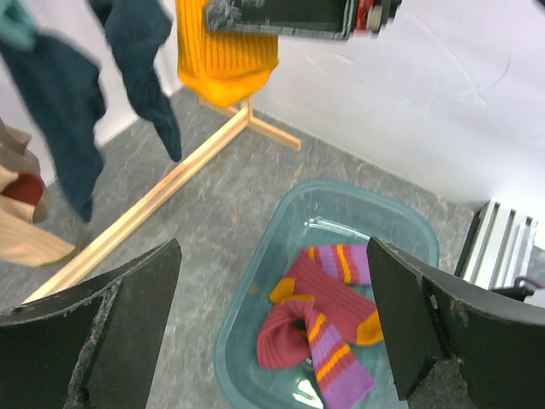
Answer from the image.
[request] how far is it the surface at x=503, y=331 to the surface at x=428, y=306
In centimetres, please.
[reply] Estimated: 3 centimetres.
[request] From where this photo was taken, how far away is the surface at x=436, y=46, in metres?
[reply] Estimated at 0.51 metres.
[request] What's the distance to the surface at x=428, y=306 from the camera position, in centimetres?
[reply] Looks like 9 centimetres.
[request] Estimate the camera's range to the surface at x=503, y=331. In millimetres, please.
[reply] Close to 60 millimetres.
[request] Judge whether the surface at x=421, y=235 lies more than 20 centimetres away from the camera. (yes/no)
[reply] Yes
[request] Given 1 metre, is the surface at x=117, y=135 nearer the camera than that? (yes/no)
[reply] Yes
